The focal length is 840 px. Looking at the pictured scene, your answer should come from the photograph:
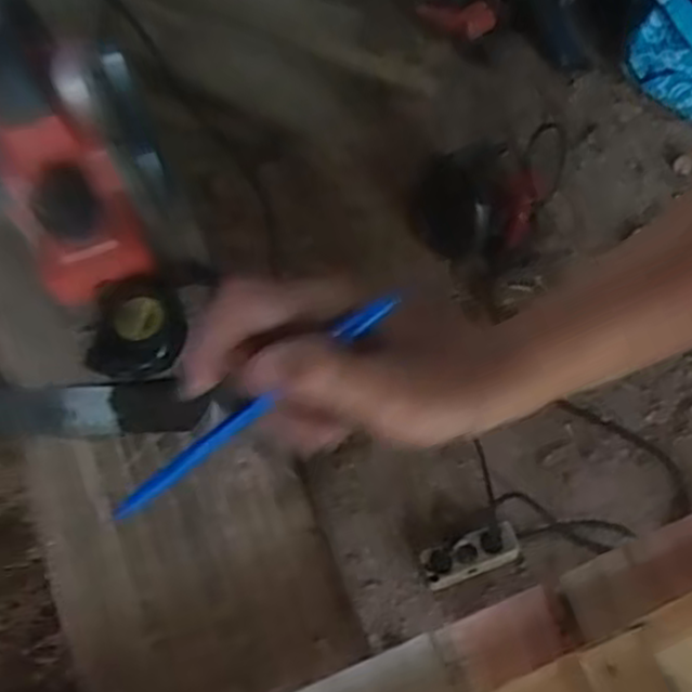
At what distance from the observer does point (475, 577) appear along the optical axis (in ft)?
4.26

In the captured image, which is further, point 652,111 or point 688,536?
point 652,111

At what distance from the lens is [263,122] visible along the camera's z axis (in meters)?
1.71

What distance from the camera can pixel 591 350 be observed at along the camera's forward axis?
38.8cm

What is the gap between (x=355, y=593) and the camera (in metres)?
1.25

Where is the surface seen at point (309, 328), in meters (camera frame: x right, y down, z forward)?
(-0.015, -0.007, 0.358)

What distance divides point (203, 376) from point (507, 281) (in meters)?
1.21

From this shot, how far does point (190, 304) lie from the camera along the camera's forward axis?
65.9cm

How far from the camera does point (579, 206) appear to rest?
1.57 m

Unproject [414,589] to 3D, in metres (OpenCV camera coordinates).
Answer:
(0.105, 0.371, 1.268)

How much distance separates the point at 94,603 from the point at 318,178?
4.068ft

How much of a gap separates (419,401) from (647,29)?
1.45 metres

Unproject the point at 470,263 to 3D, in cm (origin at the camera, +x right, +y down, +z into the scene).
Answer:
(22.0, -14.4, 146.4)

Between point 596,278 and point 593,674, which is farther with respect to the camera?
point 593,674

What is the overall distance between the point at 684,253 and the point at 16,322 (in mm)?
522

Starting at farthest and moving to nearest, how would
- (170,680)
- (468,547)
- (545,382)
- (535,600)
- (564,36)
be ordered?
(564,36), (468,547), (170,680), (535,600), (545,382)

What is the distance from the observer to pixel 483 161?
151.3 centimetres

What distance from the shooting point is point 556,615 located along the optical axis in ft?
1.58

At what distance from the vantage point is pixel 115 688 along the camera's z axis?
0.56m

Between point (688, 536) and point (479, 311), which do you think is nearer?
point (688, 536)

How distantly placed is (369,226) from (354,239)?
41mm

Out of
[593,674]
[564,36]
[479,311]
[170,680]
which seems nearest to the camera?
[593,674]

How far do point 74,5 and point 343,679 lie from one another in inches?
28.14
